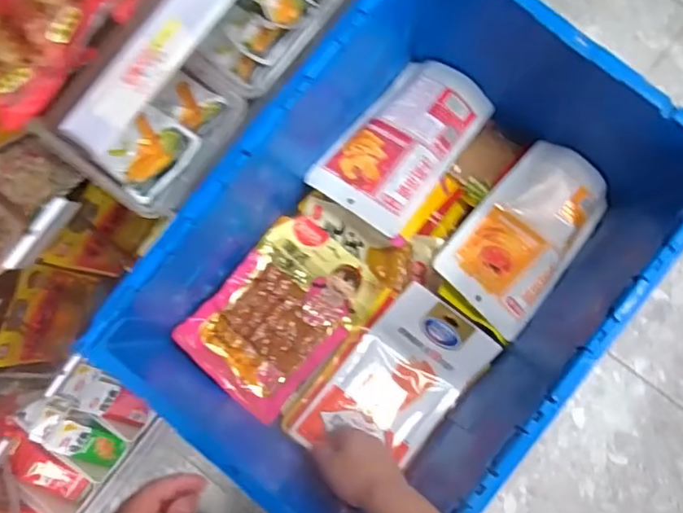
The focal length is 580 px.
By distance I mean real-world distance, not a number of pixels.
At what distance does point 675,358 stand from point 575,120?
31.61 inches

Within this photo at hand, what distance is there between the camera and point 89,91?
44.3 centimetres

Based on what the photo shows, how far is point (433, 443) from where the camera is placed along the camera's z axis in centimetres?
73.5

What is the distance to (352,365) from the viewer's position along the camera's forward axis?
761mm

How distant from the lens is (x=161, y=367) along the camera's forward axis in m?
0.710

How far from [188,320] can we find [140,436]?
1.579 ft

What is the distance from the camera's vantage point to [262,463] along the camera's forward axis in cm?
68.7

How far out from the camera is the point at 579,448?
1.268 metres

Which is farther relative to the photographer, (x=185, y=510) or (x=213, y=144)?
(x=213, y=144)

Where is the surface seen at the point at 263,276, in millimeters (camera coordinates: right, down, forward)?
(-105, 27, 777)

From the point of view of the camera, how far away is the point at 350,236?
0.799m

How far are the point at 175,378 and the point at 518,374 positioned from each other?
42.1 centimetres

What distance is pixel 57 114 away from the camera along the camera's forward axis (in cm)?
44.3

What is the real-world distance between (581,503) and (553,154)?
84.6 centimetres

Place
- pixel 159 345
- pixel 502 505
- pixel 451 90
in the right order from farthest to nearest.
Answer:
pixel 502 505, pixel 451 90, pixel 159 345

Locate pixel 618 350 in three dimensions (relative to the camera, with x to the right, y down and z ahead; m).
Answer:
(0.612, 0.209, 1.297)

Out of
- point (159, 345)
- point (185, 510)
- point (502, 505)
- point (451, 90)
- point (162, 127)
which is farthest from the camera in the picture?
point (502, 505)

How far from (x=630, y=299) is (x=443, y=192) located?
28.2 centimetres

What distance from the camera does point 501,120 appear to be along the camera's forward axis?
82.2 centimetres

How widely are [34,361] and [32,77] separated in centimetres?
67.4

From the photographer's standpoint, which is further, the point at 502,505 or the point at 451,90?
the point at 502,505

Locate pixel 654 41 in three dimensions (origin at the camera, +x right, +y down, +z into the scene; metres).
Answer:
(0.717, -0.491, 1.370)
